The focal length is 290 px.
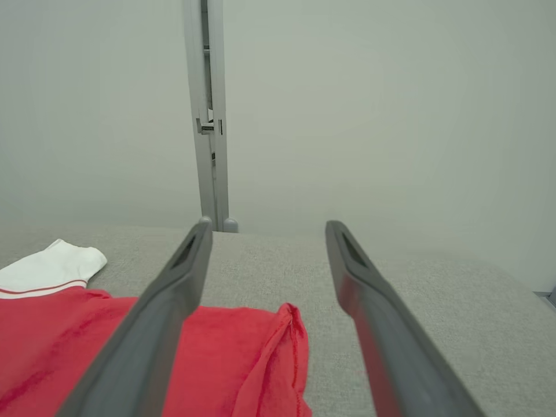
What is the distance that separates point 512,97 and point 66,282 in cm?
85.9

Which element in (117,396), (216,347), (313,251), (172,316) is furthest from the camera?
(313,251)

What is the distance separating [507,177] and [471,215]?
0.373 feet

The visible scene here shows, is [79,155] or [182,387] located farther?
[79,155]

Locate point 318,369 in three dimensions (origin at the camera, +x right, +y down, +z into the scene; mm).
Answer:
(37, 145, 261)

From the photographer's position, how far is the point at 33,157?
2.394 ft

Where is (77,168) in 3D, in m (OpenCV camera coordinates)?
(-0.545, -0.108, 0.738)

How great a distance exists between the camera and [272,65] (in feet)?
1.988

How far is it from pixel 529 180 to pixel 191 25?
2.739 ft

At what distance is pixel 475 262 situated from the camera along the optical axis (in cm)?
46.3

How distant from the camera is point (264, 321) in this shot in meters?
0.284

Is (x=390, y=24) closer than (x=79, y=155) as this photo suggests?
Yes

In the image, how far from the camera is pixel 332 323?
12.20 inches

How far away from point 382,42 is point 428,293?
0.489 m

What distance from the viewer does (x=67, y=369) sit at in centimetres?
23.0

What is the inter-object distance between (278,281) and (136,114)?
558 millimetres

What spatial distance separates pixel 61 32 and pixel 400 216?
35.91 inches

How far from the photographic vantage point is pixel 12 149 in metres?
0.723

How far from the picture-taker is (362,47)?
0.585 metres

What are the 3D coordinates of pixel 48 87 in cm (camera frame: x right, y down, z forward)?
(-55.8, -29.7, 64.6)

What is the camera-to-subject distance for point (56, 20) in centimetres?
58.4

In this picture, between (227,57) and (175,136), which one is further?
(175,136)

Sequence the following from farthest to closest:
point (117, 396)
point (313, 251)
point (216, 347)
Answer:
point (313, 251), point (216, 347), point (117, 396)
